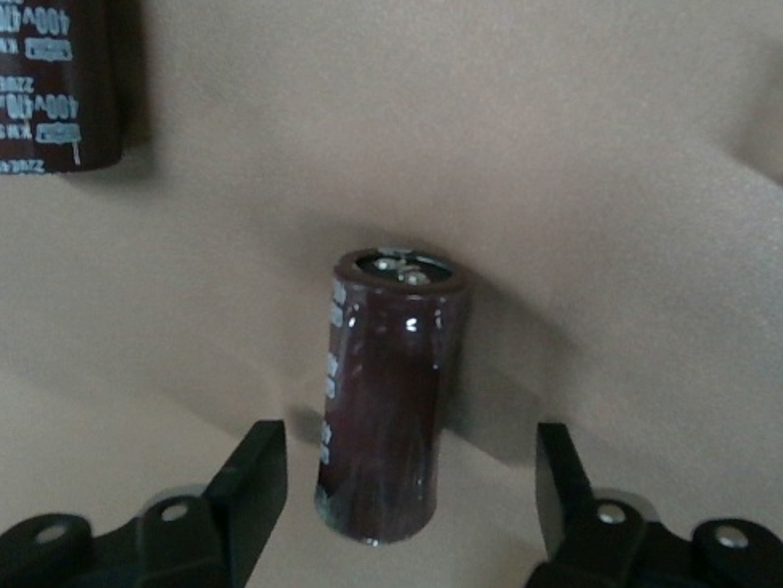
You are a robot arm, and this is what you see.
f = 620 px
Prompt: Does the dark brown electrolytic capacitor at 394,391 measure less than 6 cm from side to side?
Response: Yes

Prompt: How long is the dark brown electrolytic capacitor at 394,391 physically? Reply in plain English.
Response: 6.6 cm end to end.

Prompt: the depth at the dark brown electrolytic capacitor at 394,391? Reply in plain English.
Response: Close to 12.7 cm.

